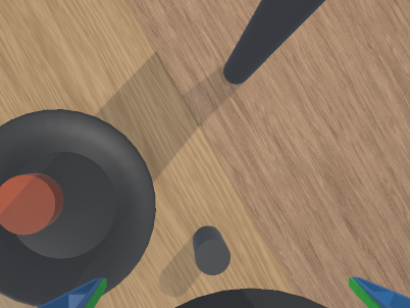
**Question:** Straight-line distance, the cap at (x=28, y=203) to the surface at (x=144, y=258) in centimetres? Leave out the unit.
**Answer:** 11.6

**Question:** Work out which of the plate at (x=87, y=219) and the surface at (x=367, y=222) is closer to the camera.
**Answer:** plate at (x=87, y=219)

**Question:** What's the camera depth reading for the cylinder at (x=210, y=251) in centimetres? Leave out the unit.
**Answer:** 27.7

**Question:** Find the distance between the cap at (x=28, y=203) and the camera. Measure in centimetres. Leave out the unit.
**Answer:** 28.7

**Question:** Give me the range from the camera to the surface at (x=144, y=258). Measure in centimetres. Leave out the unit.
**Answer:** 32.2

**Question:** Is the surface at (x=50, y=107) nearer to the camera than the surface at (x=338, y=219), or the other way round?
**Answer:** surface at (x=50, y=107)

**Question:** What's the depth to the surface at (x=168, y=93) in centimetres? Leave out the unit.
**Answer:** 32.1

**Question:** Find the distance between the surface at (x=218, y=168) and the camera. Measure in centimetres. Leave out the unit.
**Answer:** 32.6

